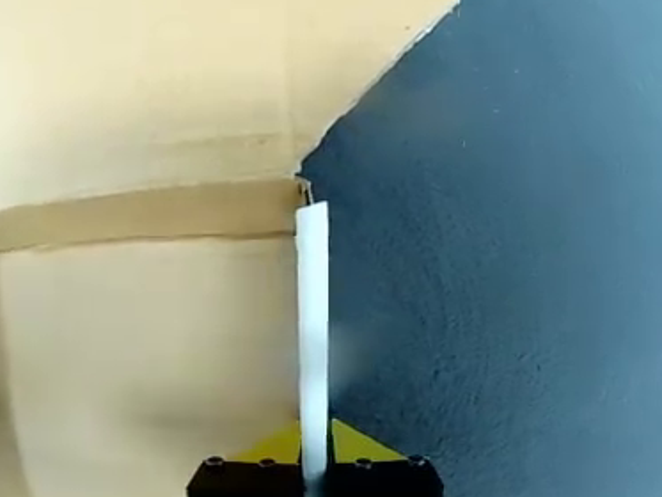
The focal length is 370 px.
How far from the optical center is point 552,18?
0.421 feet

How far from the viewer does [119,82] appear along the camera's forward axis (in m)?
0.11

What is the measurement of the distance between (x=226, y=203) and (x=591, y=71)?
0.545 ft

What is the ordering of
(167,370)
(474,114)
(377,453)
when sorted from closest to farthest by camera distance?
(377,453)
(167,370)
(474,114)

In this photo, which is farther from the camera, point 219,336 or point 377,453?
point 219,336

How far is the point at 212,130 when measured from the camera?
0.10m

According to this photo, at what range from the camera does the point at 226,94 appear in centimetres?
10.6

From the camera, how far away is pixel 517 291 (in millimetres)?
114

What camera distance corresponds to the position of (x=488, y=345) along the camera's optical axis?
0.11 m

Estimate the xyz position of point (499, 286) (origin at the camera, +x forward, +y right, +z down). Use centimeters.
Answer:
(11.4, 5.5, 1.1)

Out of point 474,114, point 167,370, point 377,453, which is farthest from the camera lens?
point 474,114

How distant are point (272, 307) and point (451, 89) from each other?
0.315ft

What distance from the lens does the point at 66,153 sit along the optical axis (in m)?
0.10

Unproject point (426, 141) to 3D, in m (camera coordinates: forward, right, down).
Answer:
(0.117, 0.031, -0.036)

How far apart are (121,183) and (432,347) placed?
10.9cm

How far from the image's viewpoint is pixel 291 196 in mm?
108

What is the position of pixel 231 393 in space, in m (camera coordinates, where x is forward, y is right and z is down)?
(0.099, -0.029, 0.041)

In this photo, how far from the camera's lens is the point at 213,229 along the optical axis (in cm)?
10.3

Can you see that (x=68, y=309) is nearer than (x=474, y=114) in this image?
Yes

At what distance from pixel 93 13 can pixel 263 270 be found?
13.3cm

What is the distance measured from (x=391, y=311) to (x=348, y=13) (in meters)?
0.11

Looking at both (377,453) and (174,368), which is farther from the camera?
(174,368)

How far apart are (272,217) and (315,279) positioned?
3.9cm
